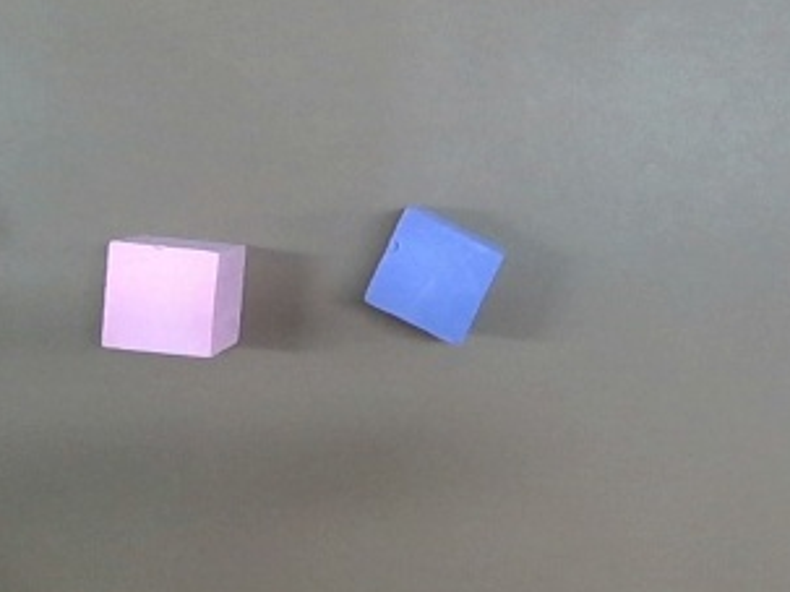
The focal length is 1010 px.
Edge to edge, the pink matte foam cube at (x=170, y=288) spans 0.074 m.
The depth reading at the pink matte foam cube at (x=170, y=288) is 0.557 m.
